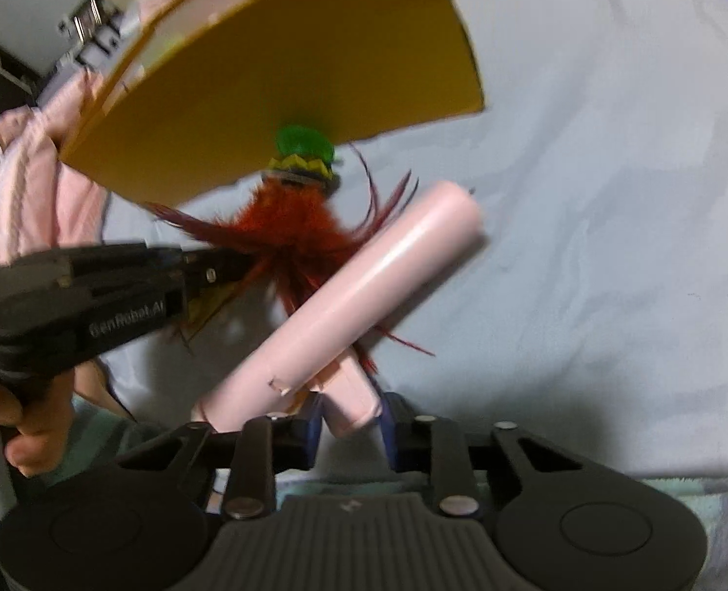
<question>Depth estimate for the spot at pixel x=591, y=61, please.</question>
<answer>176mm from the camera.</answer>
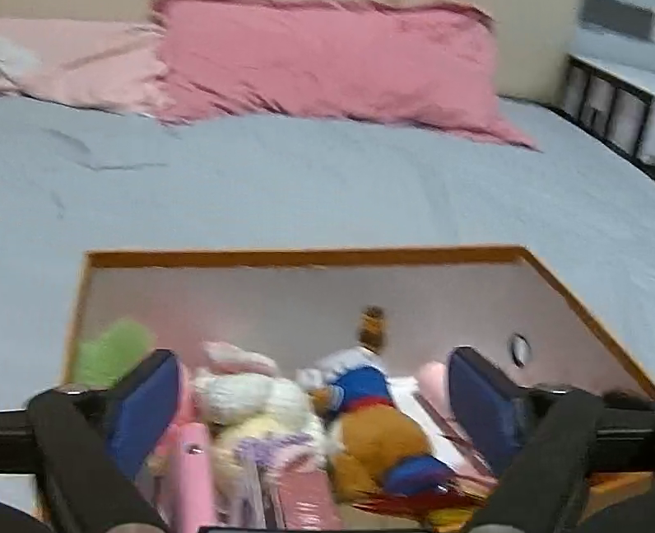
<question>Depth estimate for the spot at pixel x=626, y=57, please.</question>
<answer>1497mm from the camera.</answer>
